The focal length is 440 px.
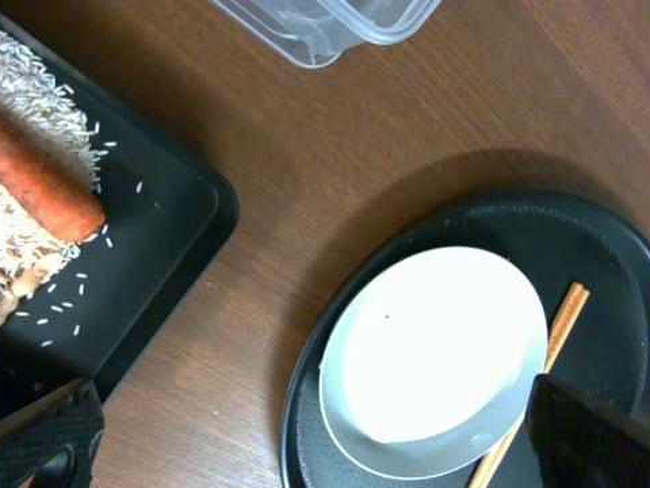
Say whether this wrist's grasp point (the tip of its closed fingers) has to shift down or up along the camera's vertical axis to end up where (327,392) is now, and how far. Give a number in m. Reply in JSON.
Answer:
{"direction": "down", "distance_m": 0.073}

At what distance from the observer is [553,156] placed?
34.2cm

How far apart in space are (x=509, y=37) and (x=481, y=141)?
7.4cm

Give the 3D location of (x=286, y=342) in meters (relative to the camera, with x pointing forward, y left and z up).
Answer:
(0.314, 0.028, -0.070)

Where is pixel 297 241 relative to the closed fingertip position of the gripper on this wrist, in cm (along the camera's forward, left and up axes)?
(20.6, 1.6, 3.5)

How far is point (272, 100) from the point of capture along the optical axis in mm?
278

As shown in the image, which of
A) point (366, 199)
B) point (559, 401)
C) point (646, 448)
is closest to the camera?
point (646, 448)

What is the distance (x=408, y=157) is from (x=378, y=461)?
0.762 feet

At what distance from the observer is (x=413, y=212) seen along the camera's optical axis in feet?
1.05

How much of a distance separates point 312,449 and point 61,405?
0.29 m

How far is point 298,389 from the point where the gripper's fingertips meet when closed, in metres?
0.23

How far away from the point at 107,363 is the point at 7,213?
110 millimetres

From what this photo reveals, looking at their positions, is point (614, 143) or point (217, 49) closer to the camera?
point (217, 49)

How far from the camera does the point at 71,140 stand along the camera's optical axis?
0.24m

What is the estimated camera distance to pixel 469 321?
0.34 metres

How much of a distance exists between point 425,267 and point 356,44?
0.16 metres

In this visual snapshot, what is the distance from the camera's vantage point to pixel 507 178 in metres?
0.34

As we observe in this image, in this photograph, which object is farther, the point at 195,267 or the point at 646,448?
the point at 195,267

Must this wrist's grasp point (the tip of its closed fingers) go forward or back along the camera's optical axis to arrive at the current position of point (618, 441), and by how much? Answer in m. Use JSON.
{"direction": "back", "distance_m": 0.027}

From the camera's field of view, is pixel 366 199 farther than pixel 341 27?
Yes

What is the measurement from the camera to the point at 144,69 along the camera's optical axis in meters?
0.26

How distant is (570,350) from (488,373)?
8.3cm

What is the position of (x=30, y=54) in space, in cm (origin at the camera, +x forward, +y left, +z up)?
(23.3, 15.9, 10.2)

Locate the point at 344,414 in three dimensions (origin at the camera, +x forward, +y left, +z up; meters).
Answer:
(0.330, -0.015, -0.128)

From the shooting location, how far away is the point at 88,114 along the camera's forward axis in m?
0.25

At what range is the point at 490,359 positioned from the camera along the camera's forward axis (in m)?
0.36

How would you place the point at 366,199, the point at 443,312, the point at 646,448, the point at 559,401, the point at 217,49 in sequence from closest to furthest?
1. the point at 646,448
2. the point at 559,401
3. the point at 217,49
4. the point at 366,199
5. the point at 443,312
